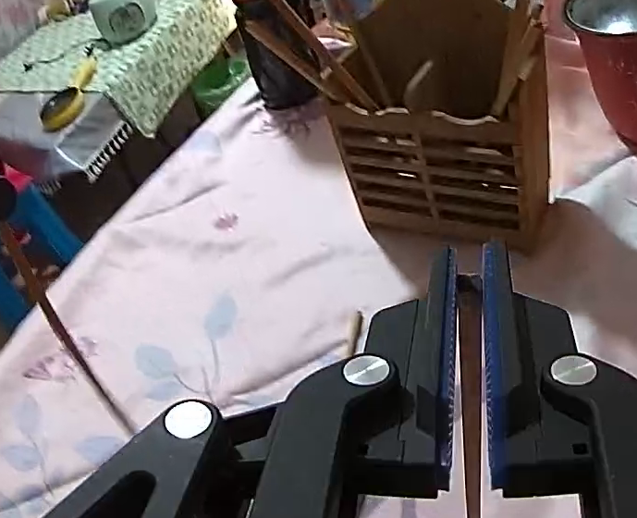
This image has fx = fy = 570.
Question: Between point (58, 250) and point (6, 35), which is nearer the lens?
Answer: The closer one is point (58, 250).

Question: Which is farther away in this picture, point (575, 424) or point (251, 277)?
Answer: It's point (251, 277).

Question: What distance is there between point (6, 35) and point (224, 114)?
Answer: 82.8 inches

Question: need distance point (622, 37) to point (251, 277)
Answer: approx 13.4 inches

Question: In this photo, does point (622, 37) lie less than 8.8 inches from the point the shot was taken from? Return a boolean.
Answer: False

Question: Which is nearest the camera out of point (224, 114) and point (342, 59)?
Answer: I'd say point (342, 59).

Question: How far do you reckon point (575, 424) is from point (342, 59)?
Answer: 14.0 inches

